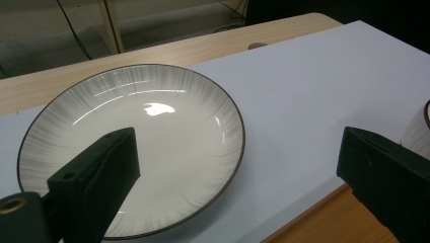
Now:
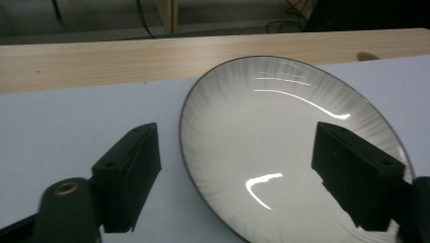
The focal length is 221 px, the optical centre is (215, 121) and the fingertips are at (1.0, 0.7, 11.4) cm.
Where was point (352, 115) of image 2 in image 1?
[209, 103]
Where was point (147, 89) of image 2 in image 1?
[18, 118]
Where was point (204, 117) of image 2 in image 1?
[64, 132]
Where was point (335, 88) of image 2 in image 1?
[194, 81]
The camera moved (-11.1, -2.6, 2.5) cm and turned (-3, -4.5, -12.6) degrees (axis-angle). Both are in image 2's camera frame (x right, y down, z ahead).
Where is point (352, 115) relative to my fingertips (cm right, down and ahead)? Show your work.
In image 1: (209, 103)
Lens distortion: small
Corrected for the turn = (209, 103) rotated by (3, 4.5, 12.6) degrees = (232, 92)
Parallax in x = 232 − 352 = -120 px
Pixels from centre = 232 − 215 = 17 px
Depth = (focal length × move right − pixels from centre × move ahead) / parallax = (221 × (-11.1) − 17 × 2.5) / (-120) = (-2453.1 − 42.5) / (-120) = -2495.6 / (-120) = 20.8 cm
Right of the camera = (x − centre x) × depth / focal length = (352 − 215) × 20.8 / 221 = 12.9 cm
Down from the camera = (y − centre y) × depth / focal length = (115 − 121) × 20.8 / 221 = -0.6 cm
From the fingertips = (right, down, depth) − fingertips = (12.9, -0.6, 20.8) − (1.0, 0.7, 11.4) = (11.9, -1.3, 9.4) cm
Would closing now pinch that exact spot? no
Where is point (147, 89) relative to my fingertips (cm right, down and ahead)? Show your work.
In image 1: (18, 118)
Lens distortion: small
Corrected for the turn = (18, 118) rotated by (3, 4.5, 12.6) degrees = (52, 68)
Parallax in x = 52 − 147 = -95 px
Pixels from centre = 52 − 215 = -163 px
Depth = (focal length × move right − pixels from centre × move ahead) / parallax = (221 × (-11.1) − (-163) × 2.5) / (-95) = (-2453.1 − (-407.5)) / (-95) = -2045.6 / (-95) = 21.5 cm
Right of the camera = (x − centre x) × depth / focal length = (147 − 215) × 21.5 / 221 = -6.6 cm
Down from the camera = (y − centre y) × depth / focal length = (89 − 121) × 21.5 / 221 = -3.1 cm
From the fingertips = (right, down, depth) − fingertips = (-6.6, -3.1, 21.5) − (1.0, 0.7, 11.4) = (-7.6, -3.8, 10.1) cm
Would closing now pinch that exact spot? no
